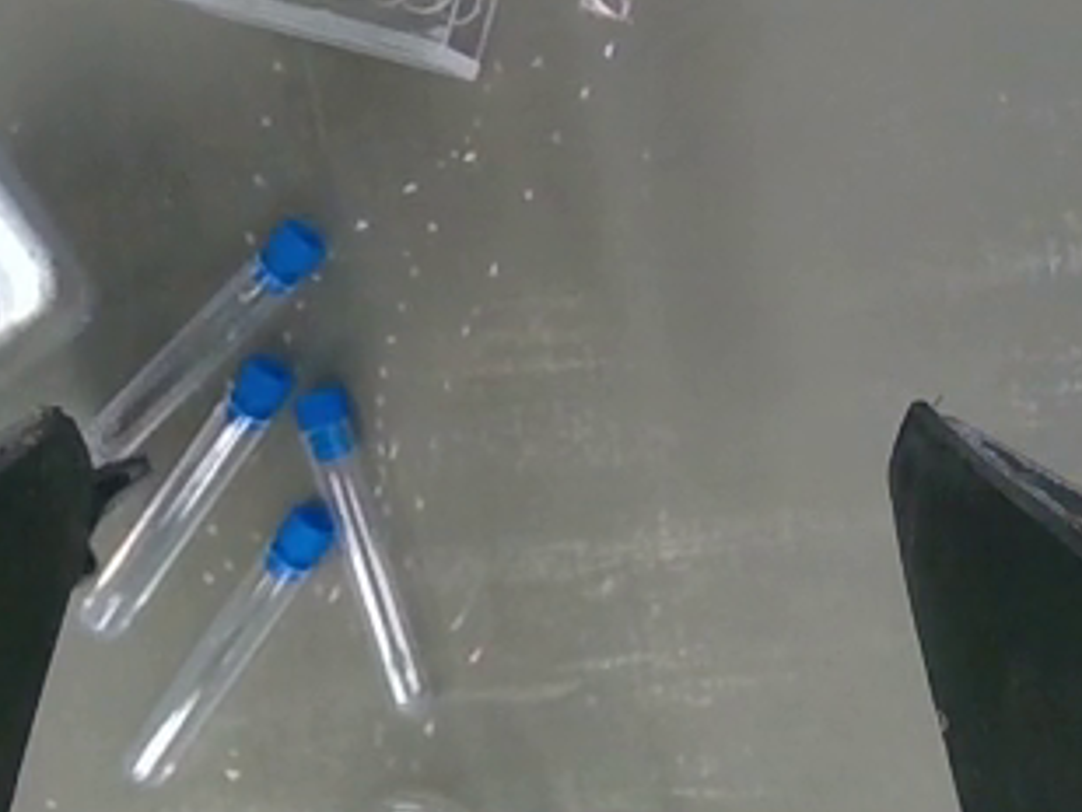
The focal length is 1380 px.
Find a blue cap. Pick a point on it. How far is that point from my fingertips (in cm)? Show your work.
Where the fingertips would meet: at (487, 446), depth: about 14.9 cm
Blue cap: at (306, 530), depth: about 34.5 cm
Ahead = object depth - fingertip depth = 34.5 - 14.9 = 19.6 cm
Right of the fingertips: about -5.0 cm
Down from the fingertips: about 4.8 cm
Straight-line distance = sqrt(ahead^2 + right^2 + down^2) = sqrt(19.6^2 + (-5.0)^2 + 4.8^2) = 20.8 cm
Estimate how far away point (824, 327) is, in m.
0.327
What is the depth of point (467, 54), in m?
0.347
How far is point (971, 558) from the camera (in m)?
0.126
